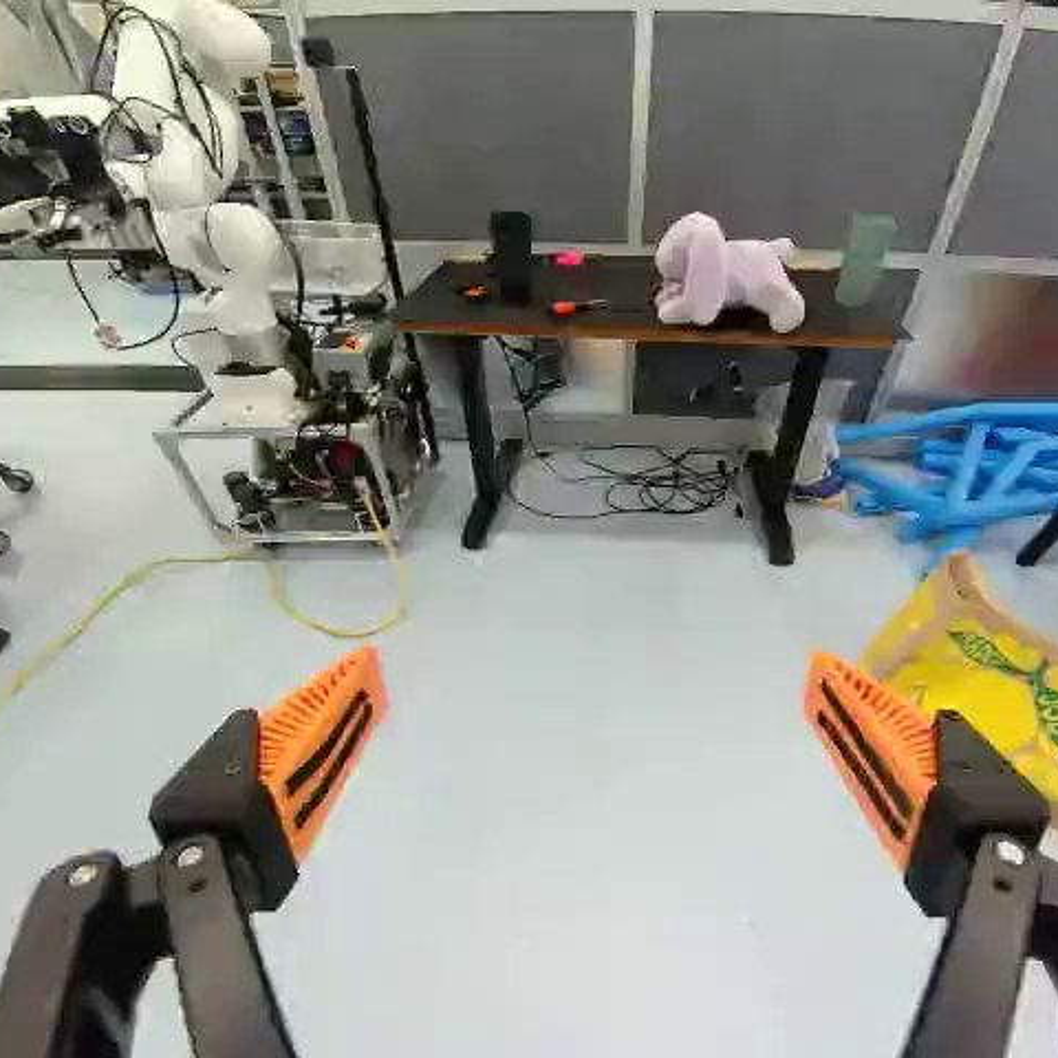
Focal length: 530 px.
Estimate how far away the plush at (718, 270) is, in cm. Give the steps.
Actual size ≈ 26.6 cm
Edges: (654, 266), (791, 275)
Apparent size = √((791 - 654)² + (275 - 266)²) = 137 px
Distance from the camera = focal length × actual size / apparent size = 530 × 26.6 / 137 = 102.9 cm
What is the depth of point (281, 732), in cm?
13.5
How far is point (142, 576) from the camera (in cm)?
141.8
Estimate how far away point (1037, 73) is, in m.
1.194
